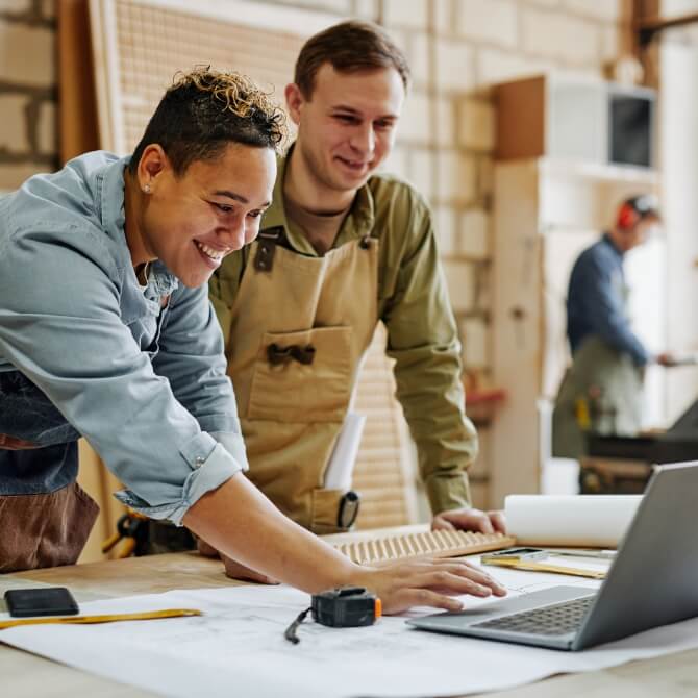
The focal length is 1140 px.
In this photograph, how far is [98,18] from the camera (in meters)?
3.29

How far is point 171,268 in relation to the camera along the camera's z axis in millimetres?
1375

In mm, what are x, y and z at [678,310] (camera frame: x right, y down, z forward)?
(1565, -181, 5434)

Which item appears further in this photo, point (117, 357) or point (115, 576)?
point (115, 576)

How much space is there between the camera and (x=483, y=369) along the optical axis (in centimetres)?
482

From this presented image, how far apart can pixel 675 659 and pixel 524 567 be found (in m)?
0.46

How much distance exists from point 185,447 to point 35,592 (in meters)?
0.22

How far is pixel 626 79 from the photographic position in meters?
5.43

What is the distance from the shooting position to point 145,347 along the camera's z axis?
4.99 ft

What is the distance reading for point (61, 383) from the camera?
3.99 feet

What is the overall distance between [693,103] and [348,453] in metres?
4.07

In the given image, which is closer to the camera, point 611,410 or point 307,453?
point 307,453

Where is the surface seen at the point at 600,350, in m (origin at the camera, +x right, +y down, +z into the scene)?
(1.04, 0.01, 4.72)

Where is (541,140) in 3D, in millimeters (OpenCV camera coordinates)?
(787, -855, 4684)

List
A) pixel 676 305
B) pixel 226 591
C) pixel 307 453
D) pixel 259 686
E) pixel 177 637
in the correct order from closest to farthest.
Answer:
pixel 259 686 < pixel 177 637 < pixel 226 591 < pixel 307 453 < pixel 676 305

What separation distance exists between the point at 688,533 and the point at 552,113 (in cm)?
414

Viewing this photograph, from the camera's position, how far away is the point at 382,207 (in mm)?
2092

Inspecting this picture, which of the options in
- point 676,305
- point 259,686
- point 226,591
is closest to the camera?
point 259,686

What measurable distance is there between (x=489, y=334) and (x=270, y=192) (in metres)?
3.59

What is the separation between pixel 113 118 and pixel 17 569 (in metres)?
1.96

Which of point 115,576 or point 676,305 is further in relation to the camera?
point 676,305

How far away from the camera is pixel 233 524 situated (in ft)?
4.01

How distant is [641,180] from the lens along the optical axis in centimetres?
524
